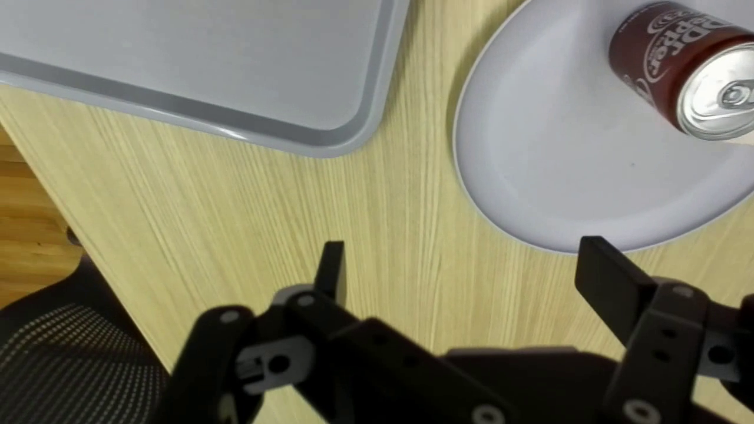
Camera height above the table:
33.6 cm
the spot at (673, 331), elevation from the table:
27.6 cm
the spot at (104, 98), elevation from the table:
1.6 cm
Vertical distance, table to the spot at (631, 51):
4.2 cm
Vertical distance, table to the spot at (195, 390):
29.6 cm
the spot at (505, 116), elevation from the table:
0.0 cm
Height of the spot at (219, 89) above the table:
0.0 cm
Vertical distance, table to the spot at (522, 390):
29.0 cm
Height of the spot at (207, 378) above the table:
29.3 cm
